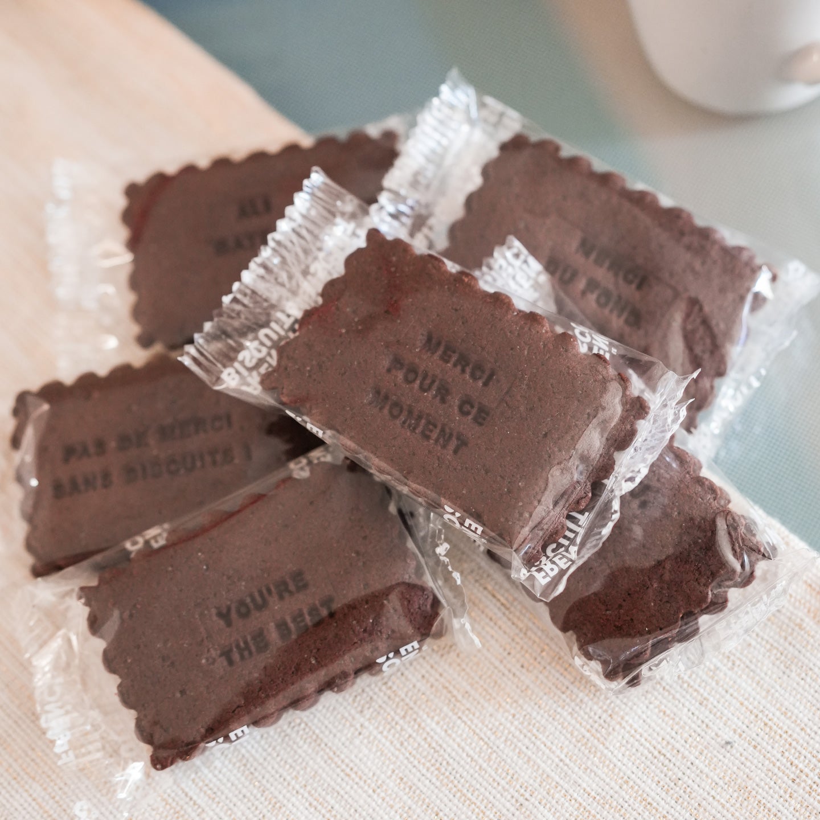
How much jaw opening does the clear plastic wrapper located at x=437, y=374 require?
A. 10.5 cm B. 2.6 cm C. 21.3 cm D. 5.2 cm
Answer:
D
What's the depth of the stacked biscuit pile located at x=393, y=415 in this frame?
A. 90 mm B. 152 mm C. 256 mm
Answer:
C
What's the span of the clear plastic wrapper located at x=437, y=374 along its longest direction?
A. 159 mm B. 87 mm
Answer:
B
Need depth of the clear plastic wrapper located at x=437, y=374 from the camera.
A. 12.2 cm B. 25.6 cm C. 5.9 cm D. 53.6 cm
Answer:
B
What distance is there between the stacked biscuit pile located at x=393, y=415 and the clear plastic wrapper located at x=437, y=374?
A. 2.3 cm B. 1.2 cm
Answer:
B
